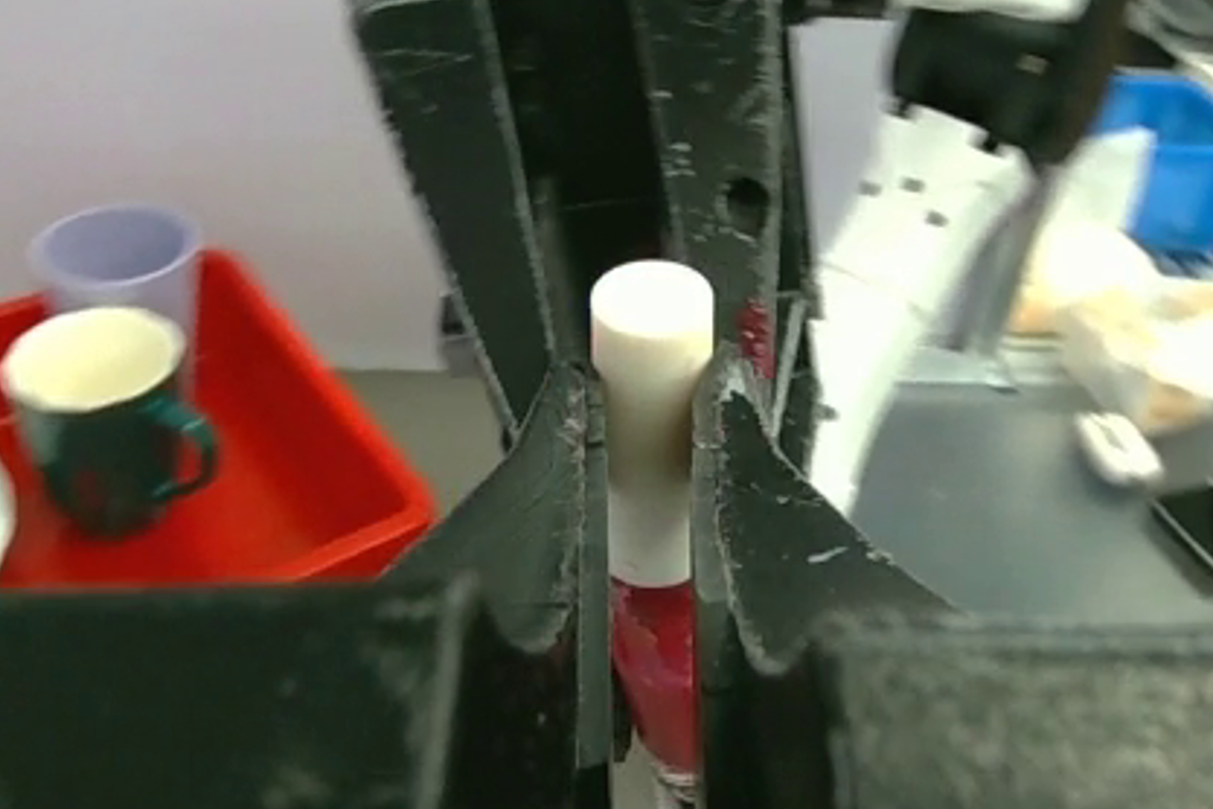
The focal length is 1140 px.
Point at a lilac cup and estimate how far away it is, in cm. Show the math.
Position in the image: (117, 254)
Edge pixels: (34, 241), (195, 282)
Size in pixels = √((195 − 34)² + (282 − 241)²) = 166 px
Real size ≈ 9.5 cm
Depth = focal length × real size / size in pixels = 1140 × 9.5 / 166 = 65.2 cm
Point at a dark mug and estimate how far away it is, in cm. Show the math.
Position in the image: (91, 376)
Edge pixels: (73, 313), (153, 519)
Size in pixels = √((153 − 73)² + (519 − 313)²) = 221 px
Real size ≈ 12.2 cm
Depth = focal length × real size / size in pixels = 1140 × 12.2 / 221 = 62.9 cm
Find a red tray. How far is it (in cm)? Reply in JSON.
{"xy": [318, 499], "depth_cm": 67.3}
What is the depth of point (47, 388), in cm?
57.9
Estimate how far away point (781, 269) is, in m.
0.190
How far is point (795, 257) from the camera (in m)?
0.191
